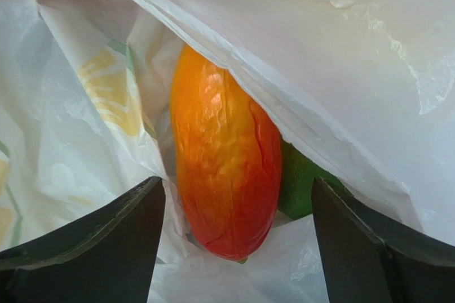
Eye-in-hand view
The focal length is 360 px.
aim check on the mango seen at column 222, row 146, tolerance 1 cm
nope
